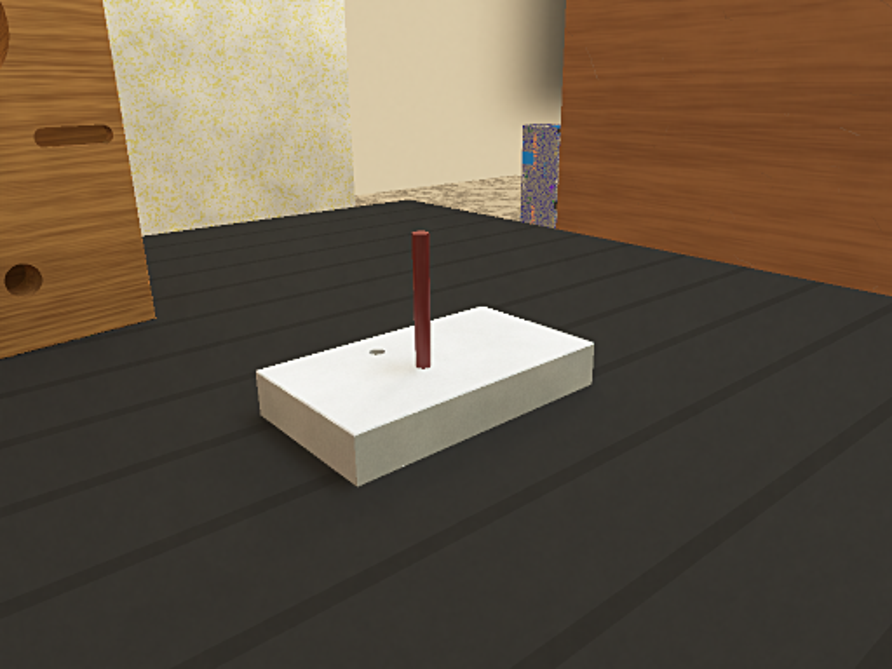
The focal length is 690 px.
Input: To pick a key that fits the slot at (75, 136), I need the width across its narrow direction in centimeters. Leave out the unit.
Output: 0.9
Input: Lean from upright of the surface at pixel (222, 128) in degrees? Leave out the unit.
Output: 0
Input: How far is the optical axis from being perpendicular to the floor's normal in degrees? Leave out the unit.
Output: 20
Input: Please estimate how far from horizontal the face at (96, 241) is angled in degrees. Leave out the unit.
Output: 90
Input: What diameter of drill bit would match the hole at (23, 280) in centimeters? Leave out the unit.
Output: 1.5
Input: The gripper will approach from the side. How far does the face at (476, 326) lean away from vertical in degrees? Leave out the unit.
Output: 90
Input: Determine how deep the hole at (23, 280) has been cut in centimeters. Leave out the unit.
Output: 2.1
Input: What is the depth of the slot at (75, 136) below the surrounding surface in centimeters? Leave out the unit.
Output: 0.7
